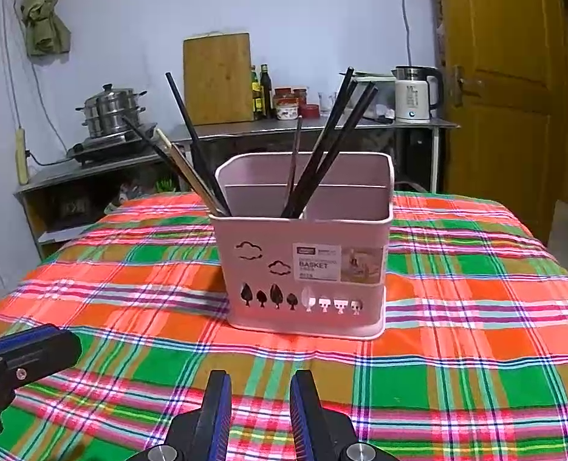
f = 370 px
Tell me the distance from the viewpoint to the point at (360,43). Give it in feet. Roughly is fine.
6
Answer this for the image: the point at (88,163) closer to the camera than the point at (400,162)? Yes or no?
Yes
Distance from camera to the point at (41,238): does it exceed 10 ft? Yes or no?
No
Checking: how far is the point at (100,186) from my camera right now in feet? Roughly is fine.
5
So how far away from us is the point at (438,92) in this picture in feet? Roughly is fine.
5
